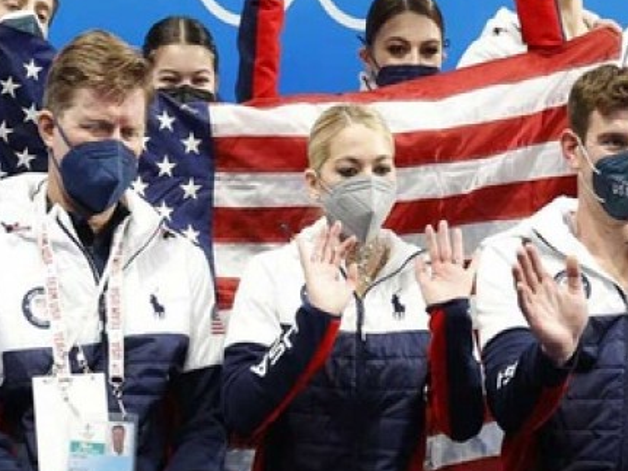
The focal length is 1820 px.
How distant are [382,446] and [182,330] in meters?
0.56

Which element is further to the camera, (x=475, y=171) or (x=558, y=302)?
(x=475, y=171)

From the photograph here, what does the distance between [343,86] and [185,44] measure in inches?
50.4

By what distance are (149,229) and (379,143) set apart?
0.60m

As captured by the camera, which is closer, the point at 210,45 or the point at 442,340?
the point at 442,340

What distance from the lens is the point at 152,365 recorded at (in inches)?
169

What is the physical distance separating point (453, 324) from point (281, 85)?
2428 millimetres

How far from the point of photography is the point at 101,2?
21.3 ft

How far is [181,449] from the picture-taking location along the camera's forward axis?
434 centimetres

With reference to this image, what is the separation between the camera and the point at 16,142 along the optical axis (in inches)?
197

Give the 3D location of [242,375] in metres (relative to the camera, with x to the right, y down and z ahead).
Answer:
(-0.17, 0.33, 4.28)

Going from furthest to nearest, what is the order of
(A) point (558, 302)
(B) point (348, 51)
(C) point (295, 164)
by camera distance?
(B) point (348, 51) > (C) point (295, 164) > (A) point (558, 302)

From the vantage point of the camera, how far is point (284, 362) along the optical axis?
4161 millimetres

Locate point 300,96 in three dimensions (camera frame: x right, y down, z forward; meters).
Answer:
(-0.04, -0.39, 5.17)

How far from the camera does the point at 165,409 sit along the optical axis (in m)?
4.43

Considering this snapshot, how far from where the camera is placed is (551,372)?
4.07m

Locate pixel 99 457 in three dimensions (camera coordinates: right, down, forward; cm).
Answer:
(-49, 50, 415)

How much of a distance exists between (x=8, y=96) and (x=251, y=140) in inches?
26.8

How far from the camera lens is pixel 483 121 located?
513 centimetres

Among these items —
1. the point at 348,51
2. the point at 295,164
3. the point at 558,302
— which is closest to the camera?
the point at 558,302

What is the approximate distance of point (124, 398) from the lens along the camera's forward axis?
426cm

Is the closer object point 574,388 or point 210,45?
point 574,388

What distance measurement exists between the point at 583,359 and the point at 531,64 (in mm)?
1173
